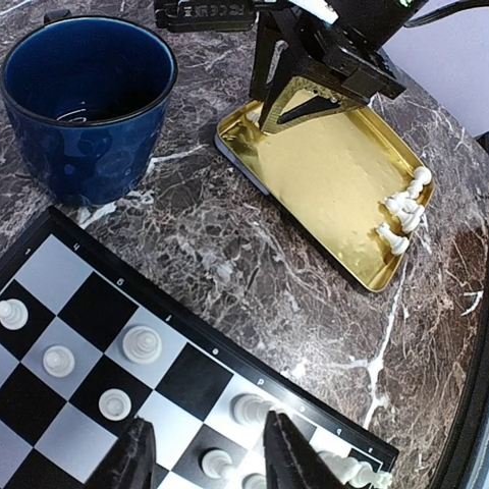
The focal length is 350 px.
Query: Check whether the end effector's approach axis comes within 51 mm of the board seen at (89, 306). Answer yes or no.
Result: No.
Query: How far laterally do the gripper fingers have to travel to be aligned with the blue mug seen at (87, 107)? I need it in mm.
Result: Left by 84 mm.
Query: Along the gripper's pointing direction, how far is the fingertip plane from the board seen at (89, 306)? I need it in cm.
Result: 8.4 cm.
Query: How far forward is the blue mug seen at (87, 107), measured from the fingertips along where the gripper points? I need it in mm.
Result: 181 mm.
